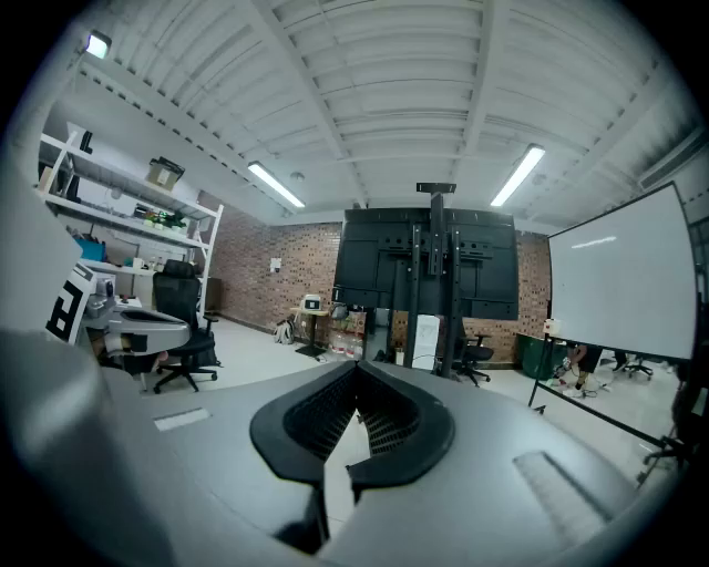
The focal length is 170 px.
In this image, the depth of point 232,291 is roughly 378.1 cm.
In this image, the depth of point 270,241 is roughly 360.4 cm.
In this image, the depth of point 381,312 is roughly 237.5 cm.
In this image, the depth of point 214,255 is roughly 421.3 cm.
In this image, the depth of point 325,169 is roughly 219.5 cm.
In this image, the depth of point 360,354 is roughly 238.4 cm.
